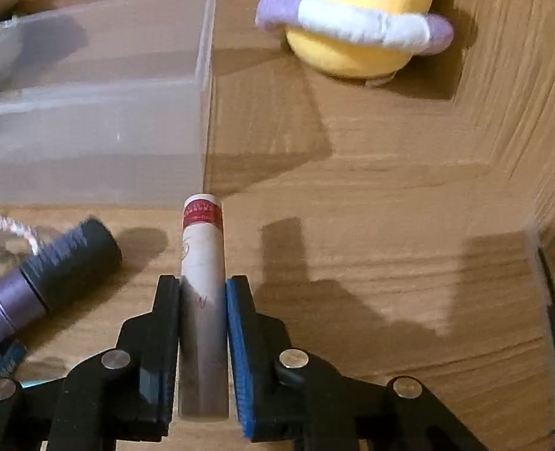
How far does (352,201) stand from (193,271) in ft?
0.388

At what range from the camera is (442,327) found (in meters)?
0.159

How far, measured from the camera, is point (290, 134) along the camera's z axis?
0.801ft

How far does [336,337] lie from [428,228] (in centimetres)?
8.6

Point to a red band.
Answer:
[203,212]

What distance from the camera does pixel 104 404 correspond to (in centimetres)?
6.0

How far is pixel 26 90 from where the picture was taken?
0.883 ft

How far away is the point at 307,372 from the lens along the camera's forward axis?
75 mm

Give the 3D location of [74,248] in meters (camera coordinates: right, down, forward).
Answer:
(-0.086, 0.011, 0.141)

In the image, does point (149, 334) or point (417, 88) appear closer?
point (149, 334)

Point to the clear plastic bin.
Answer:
(37, 135)

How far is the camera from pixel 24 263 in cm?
13.1

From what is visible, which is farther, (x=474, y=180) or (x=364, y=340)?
(x=474, y=180)

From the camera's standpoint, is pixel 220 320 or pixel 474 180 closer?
pixel 220 320

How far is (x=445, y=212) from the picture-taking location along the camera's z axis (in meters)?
0.206

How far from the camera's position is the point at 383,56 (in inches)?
9.46

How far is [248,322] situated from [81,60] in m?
0.285

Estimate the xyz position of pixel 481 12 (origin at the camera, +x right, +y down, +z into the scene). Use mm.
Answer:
(166, -153, 218)

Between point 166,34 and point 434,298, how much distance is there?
264 mm
